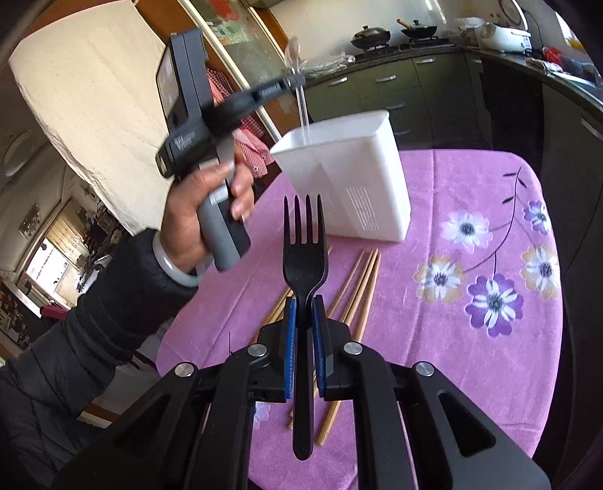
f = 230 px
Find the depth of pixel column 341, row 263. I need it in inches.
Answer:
12.3 inches
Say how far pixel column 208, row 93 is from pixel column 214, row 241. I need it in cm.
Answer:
12.1 centimetres
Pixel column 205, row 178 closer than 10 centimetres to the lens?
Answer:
No
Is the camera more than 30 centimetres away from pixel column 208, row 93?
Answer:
No
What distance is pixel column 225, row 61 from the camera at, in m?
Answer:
0.858 metres
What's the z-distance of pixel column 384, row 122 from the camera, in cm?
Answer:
19.0 centimetres
